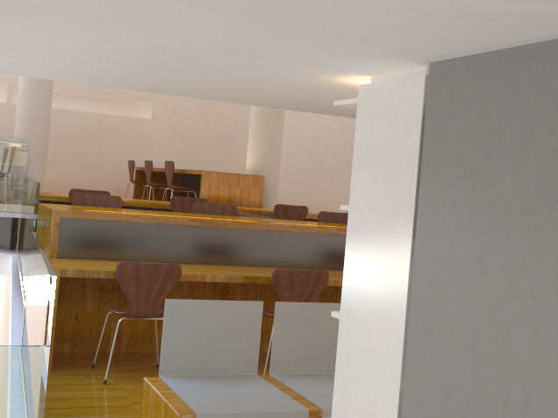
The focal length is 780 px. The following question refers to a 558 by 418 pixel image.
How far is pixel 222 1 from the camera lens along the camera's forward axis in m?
1.51

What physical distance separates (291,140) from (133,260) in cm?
760

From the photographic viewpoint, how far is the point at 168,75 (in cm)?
270

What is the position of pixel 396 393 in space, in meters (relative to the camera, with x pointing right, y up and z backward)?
(0.31, -0.48, -2.08)

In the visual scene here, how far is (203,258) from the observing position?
544 cm

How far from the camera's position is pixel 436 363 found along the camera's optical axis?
6.32 ft

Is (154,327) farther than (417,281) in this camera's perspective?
Yes

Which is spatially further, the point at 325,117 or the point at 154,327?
the point at 325,117

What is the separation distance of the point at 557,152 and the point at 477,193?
0.26 m

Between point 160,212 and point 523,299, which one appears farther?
point 160,212

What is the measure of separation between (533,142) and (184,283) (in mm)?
3919

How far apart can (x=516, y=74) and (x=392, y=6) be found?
1.39ft

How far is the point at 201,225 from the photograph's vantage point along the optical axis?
5406 millimetres

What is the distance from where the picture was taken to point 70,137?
38.2 feet

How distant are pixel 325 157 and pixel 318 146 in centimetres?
30

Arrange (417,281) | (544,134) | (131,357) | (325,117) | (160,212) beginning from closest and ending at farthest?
1. (544,134)
2. (417,281)
3. (131,357)
4. (160,212)
5. (325,117)

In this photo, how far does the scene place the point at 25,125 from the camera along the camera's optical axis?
9574 mm

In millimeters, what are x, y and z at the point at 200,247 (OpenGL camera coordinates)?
(-548, -268, -5427)

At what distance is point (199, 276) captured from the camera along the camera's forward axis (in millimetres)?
4871

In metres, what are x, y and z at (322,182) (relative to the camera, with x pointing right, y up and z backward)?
(0.64, 0.39, -11.54)

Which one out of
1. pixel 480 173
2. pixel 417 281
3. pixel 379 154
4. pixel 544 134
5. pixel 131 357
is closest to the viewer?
pixel 544 134

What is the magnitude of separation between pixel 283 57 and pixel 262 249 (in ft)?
11.7

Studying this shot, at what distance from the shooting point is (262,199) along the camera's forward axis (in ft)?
29.6
